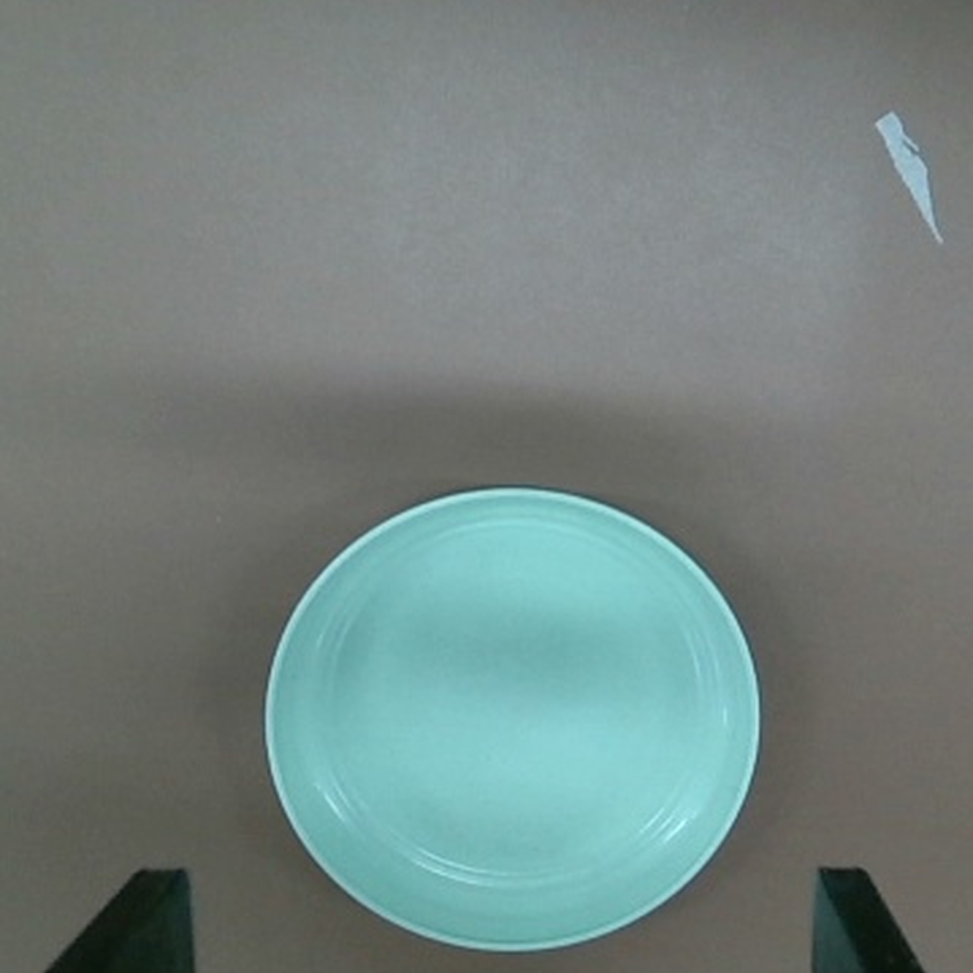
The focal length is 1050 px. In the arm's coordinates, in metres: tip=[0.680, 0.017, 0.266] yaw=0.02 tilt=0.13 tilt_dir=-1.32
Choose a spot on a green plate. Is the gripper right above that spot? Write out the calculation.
Green plate: at (513, 684)
Spot straight below the gripper: (526, 515)
Offset right in the image ≈ -0.007 m
Offset up in the image ≈ -0.075 m
Image right, in the arm's axes = (cos(yaw), sin(yaw)) = (cos(0.02), sin(0.02)) = (1.000, 0.020)
Image up, in the arm's axes = (-sin(yaw), cos(yaw)) = (-0.020, 1.000)
Move = offset right × image right + offset up × image up = -0.007 × (1.000, 0.020) + (-0.075) × (-0.020, 1.000) = (-0.005, -0.075) m
Goal = tip + move = (0.680, 0.017) + (-0.005, -0.075) = (0.675, -0.058) m
Length of the move = √((-0.005)² + (-0.075)²) = 0.075 m
Lined up (within 0.02 m)? 0.075 ≥ 0.02, so no
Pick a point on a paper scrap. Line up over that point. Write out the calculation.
Paper scrap: at (903, 150)
Spot straight below the gripper: (526, 515)
Offset right in the image ≈ 0.153 m
Offset up in the image ≈ 0.138 m
Image right, in the arm's axes = (cos(yaw), sin(yaw)) = (cos(0.02), sin(0.02)) = (1.000, 0.020)
Image up, in the arm's axes = (-sin(yaw), cos(yaw)) = (-0.020, 1.000)
Move = offset right × image right + offset up × image up = 0.153 × (1.000, 0.020) + 0.138 × (-0.020, 1.000) = (0.150, 0.141) m
Goal = tip + move = (0.680, 0.017) + (0.150, 0.141) = (0.830, 0.158) m
Length of the move = √(0.150² + 0.141²) = 0.206 m
Lined up before the move (within 0.02 m)? 0.206 ≥ 0.02, so no
